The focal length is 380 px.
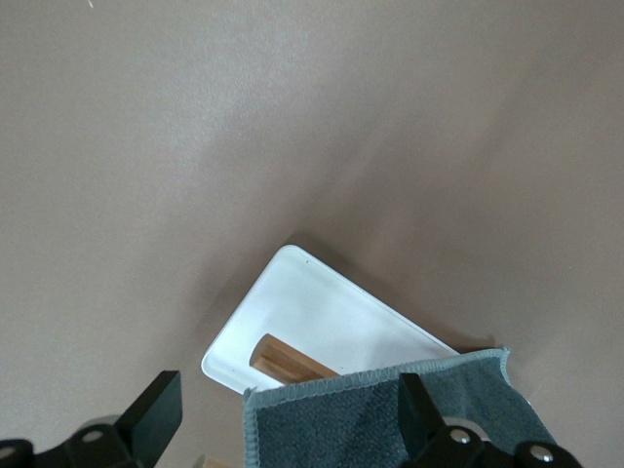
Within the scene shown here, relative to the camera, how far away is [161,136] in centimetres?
22.7

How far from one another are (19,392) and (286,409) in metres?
0.215

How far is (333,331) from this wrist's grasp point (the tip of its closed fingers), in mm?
104

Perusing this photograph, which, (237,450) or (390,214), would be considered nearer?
(390,214)

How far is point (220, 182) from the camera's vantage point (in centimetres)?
23.7

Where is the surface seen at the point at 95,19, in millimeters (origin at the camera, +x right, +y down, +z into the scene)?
(-123, -122, 209)

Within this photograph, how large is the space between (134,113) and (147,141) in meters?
0.017

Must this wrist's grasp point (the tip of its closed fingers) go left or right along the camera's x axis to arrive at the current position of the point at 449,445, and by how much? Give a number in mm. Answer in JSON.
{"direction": "right", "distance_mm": 47}

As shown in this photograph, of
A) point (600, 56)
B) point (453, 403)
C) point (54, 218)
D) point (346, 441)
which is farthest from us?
point (600, 56)

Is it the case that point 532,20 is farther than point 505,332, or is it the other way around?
point 505,332

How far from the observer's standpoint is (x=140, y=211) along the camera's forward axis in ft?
0.769

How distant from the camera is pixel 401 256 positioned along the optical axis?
0.264 m

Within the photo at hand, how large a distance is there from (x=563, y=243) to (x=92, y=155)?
32.6cm

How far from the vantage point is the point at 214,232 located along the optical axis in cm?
24.3

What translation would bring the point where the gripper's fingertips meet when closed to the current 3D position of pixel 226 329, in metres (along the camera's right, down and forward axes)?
(-0.049, -0.001, 0.090)

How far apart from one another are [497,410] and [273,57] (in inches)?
9.37

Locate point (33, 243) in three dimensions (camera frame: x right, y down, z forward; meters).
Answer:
(-0.173, 0.003, 0.230)

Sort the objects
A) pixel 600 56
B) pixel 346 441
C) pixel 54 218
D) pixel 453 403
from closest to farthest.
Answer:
pixel 346 441 < pixel 453 403 < pixel 54 218 < pixel 600 56

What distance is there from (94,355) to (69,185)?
112 mm

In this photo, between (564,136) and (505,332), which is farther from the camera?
(505,332)

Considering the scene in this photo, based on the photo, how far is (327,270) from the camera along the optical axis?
0.838 ft

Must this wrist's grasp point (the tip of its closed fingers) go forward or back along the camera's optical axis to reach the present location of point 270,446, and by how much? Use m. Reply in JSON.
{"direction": "back", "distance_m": 0.026}

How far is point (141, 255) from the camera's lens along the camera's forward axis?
0.240 m

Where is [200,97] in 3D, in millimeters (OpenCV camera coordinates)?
(-69, -84, 225)

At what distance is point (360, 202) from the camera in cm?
25.1

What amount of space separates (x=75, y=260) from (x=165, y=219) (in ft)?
0.203

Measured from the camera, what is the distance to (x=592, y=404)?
315 millimetres
